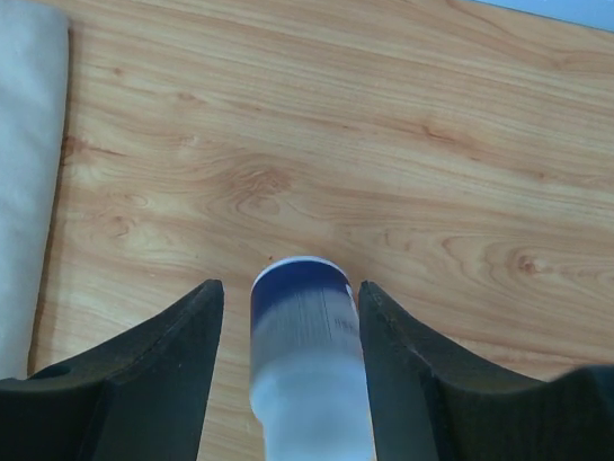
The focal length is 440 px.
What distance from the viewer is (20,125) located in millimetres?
235

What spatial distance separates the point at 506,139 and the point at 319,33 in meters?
0.128

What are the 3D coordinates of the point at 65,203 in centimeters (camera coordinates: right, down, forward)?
(-13.7, -1.5, 24.8)

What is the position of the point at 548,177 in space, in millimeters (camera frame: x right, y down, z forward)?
(140, -31, 253)

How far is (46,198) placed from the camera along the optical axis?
23.7cm

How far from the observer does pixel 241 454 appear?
0.751ft

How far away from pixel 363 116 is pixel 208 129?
9.0 cm

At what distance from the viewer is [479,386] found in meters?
0.063

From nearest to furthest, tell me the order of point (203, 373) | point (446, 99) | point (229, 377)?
point (203, 373) < point (229, 377) < point (446, 99)

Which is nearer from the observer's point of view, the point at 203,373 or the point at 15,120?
the point at 203,373

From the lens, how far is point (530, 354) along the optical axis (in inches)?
9.36

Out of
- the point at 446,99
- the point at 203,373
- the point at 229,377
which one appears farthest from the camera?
the point at 446,99

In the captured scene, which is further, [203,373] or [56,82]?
[56,82]

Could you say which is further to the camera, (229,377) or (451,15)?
(451,15)

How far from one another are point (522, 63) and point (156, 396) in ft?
0.899

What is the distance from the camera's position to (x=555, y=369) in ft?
0.776

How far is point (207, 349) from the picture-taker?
0.420 ft

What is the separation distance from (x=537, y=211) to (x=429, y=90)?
94 millimetres

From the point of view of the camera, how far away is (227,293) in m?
0.241

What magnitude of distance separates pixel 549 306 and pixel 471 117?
116 millimetres

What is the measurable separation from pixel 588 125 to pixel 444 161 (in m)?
0.091

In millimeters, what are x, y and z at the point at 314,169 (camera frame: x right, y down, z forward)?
(5, -35, 252)

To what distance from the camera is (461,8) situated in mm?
269
